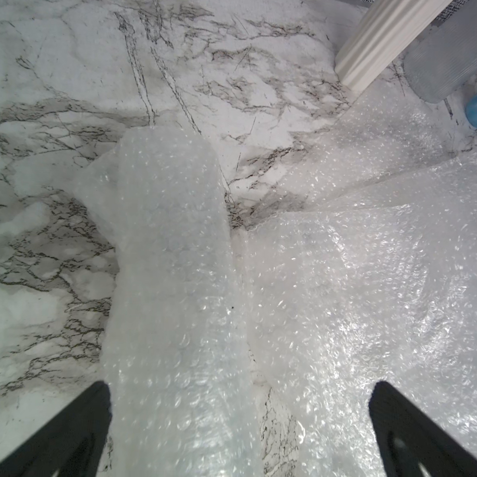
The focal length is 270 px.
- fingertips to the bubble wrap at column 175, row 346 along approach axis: 4.6 cm.
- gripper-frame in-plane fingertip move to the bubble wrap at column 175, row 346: Left 3.4 cm, down 2.8 cm.
